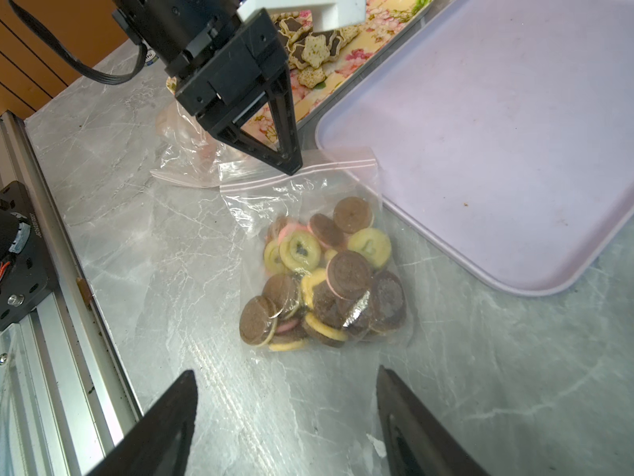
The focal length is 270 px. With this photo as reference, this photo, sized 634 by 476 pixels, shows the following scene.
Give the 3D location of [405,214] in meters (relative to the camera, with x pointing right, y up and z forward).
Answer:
(0.070, 0.019, 0.226)

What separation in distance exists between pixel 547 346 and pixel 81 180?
48.3cm

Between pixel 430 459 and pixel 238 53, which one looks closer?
pixel 430 459

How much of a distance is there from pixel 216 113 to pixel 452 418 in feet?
0.756

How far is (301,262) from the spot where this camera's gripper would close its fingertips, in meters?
0.107

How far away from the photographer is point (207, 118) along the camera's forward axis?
6.48 inches

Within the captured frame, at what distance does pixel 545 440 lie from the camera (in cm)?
16.7

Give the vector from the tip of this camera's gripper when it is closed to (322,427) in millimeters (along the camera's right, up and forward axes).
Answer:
(13, -68, 85)

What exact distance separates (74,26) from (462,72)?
0.611 metres

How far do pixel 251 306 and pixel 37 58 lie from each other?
591 mm

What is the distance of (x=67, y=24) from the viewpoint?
1.326ft

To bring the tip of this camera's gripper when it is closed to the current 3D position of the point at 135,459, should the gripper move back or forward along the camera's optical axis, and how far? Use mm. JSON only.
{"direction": "back", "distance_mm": 39}

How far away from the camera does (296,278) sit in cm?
19.7

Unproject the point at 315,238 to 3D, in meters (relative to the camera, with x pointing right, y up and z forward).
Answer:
(-0.003, 0.000, 0.205)

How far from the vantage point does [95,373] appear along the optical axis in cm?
21.3

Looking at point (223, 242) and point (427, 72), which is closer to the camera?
point (223, 242)

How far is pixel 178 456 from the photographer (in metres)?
0.078

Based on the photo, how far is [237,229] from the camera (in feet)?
0.816

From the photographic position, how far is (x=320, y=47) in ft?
0.967

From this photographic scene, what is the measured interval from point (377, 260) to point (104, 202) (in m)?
0.314

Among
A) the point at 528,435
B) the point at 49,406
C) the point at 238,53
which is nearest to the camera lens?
the point at 238,53

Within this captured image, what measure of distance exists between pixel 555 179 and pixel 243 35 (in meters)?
0.241

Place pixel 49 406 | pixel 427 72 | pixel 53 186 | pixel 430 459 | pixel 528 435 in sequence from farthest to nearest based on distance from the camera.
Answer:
pixel 53 186 → pixel 427 72 → pixel 49 406 → pixel 528 435 → pixel 430 459

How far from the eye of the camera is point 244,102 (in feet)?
0.552

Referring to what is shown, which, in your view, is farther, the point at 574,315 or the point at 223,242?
the point at 223,242

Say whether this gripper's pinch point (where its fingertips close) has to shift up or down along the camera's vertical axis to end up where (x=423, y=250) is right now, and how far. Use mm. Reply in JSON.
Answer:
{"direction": "up", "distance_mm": 40}

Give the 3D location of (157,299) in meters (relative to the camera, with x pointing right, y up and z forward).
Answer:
(-0.149, -0.053, 0.232)
